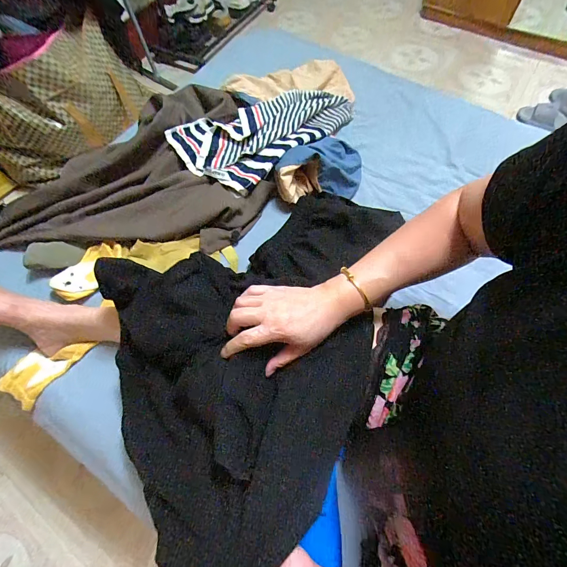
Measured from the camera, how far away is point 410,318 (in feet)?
1.557

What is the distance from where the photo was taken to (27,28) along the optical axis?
1142mm

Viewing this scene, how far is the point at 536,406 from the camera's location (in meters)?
0.354

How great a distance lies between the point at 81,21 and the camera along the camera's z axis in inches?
46.29

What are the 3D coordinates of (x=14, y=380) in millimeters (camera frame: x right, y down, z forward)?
(-482, 174, 565)

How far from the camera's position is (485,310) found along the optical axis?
0.384 meters

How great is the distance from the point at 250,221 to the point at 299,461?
0.458 m

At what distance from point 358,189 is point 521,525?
0.608 m

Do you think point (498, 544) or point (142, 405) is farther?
point (142, 405)

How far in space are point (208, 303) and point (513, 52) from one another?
2.363m

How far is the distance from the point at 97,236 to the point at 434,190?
746mm

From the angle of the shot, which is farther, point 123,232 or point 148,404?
point 123,232

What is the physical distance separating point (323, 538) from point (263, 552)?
11.2 centimetres

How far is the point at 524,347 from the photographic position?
367mm

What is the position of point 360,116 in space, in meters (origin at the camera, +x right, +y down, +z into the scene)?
(0.208, -0.452, 0.852)

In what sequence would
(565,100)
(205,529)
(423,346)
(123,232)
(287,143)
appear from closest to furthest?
1. (205,529)
2. (423,346)
3. (123,232)
4. (287,143)
5. (565,100)

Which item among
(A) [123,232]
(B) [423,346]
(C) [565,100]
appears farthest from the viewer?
(C) [565,100]

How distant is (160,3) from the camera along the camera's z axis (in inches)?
63.22

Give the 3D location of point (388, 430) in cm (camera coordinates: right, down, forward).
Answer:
(13.7, 19.1, 40.9)

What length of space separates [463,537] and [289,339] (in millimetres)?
273

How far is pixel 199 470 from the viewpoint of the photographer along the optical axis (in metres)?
0.400

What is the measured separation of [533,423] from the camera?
1.156 feet
